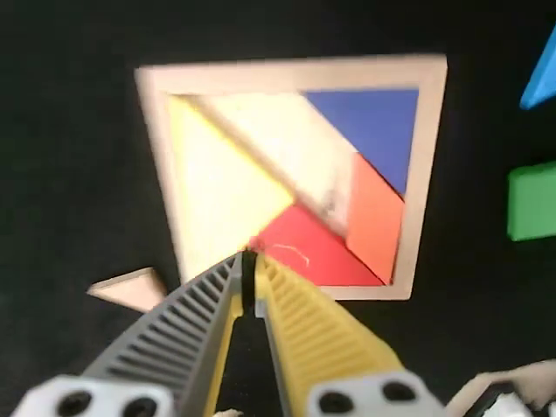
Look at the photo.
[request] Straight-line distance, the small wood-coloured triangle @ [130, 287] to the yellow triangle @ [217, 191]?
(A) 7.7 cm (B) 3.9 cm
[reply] (A) 7.7 cm
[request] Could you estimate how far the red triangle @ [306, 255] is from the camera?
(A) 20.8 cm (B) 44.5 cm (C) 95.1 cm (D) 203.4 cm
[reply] (A) 20.8 cm
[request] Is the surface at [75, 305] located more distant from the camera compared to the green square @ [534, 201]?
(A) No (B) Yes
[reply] (B) Yes
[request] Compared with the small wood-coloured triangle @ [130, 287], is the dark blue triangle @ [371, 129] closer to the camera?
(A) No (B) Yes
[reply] (B) Yes
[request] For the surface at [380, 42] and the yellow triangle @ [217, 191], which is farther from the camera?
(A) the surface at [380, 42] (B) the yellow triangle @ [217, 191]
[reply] (B) the yellow triangle @ [217, 191]
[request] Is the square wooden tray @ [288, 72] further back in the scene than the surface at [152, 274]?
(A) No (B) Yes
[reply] (A) No
